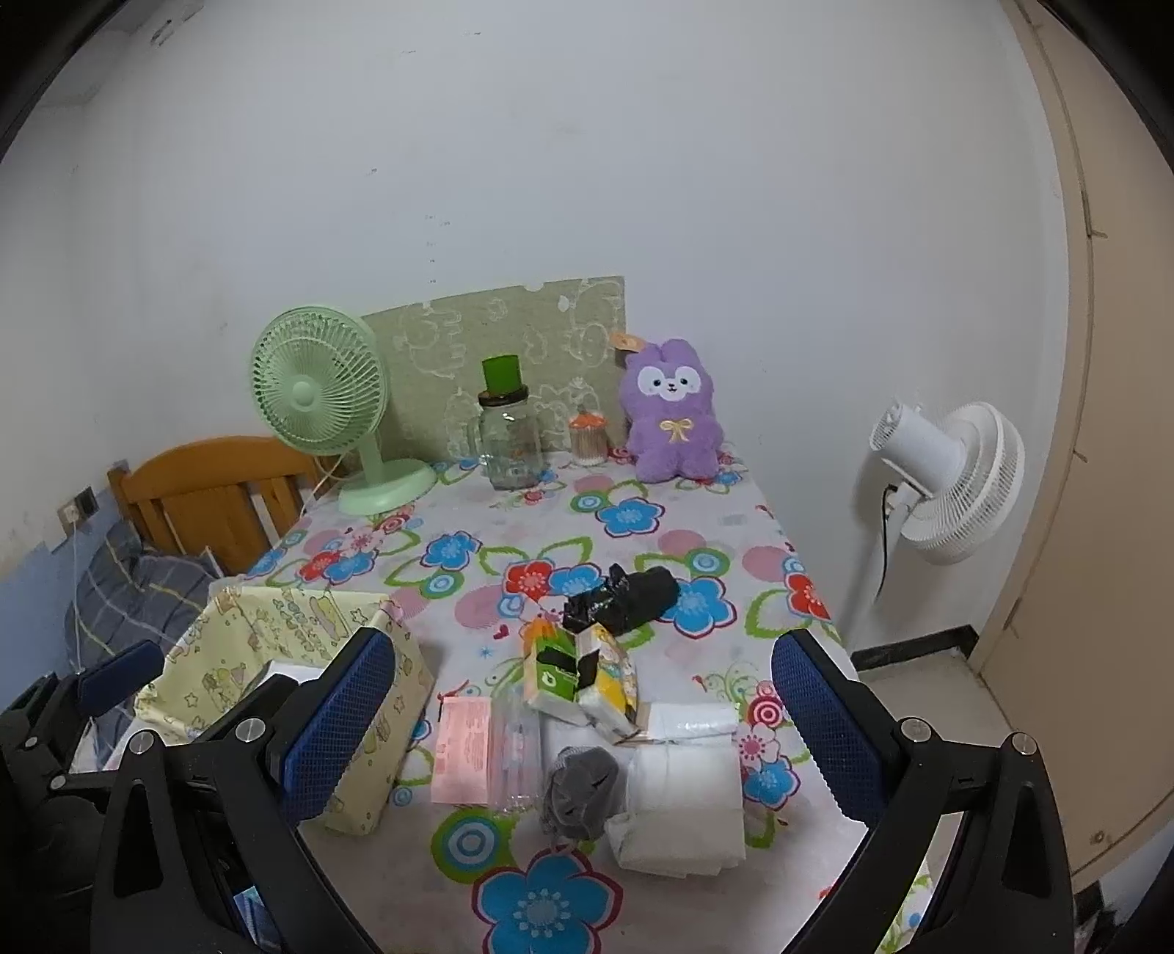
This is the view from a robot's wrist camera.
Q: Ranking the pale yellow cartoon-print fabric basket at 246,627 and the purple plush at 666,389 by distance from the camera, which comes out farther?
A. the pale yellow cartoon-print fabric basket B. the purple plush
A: B
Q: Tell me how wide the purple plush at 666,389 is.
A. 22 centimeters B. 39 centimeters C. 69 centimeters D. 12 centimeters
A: D
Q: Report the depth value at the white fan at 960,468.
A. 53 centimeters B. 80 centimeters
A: A
